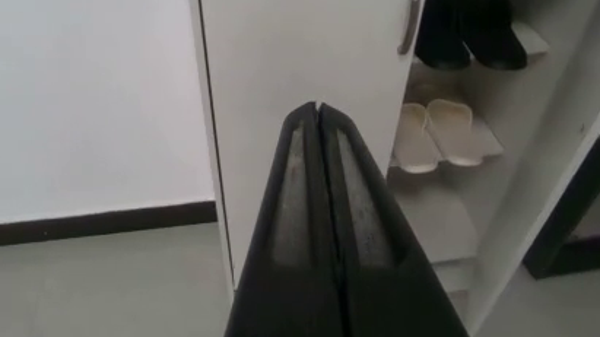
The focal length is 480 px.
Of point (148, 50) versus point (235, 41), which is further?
point (148, 50)

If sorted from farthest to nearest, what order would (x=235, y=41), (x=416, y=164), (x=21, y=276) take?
1. (x=21, y=276)
2. (x=416, y=164)
3. (x=235, y=41)

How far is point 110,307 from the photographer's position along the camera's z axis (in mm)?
917

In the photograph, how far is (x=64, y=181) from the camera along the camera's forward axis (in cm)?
89.9

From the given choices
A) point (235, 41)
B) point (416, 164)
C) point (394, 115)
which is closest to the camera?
point (235, 41)

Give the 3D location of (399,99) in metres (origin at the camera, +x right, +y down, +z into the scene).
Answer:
(0.118, -0.082, 0.572)

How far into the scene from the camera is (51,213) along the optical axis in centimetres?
95.0

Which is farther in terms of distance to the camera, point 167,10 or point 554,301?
point 554,301

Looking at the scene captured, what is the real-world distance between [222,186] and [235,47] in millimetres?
194

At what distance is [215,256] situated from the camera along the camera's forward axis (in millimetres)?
991

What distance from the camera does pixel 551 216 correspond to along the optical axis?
35.76 inches

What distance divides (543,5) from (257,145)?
1.436 feet

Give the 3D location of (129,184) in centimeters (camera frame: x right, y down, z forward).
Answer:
(-33.9, 3.1, 93.6)

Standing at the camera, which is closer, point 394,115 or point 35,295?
point 394,115

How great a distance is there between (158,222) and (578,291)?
87.3 centimetres

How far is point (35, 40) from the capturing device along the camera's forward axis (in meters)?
0.697

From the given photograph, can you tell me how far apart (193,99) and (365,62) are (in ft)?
1.294

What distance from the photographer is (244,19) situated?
0.450 m

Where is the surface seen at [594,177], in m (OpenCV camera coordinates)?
(0.481, 0.013, 0.800)

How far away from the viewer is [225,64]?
480mm

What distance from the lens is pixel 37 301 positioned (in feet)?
3.004

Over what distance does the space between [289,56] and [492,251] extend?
590 mm

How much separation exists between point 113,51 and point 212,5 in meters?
0.369
